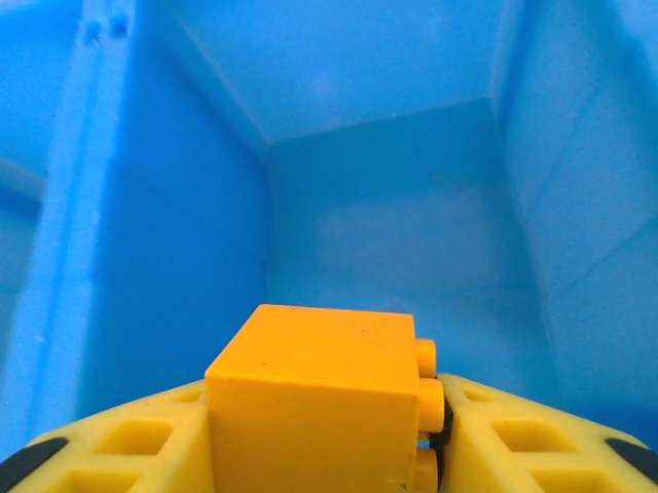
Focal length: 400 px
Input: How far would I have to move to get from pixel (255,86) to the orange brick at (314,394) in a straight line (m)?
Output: 0.163
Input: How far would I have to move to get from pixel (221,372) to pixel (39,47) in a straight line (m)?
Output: 0.174
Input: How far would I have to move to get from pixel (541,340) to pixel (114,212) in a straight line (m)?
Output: 0.166
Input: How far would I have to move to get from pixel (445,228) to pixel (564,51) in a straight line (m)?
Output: 0.091
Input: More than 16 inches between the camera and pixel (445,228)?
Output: no
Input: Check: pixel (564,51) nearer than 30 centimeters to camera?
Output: yes
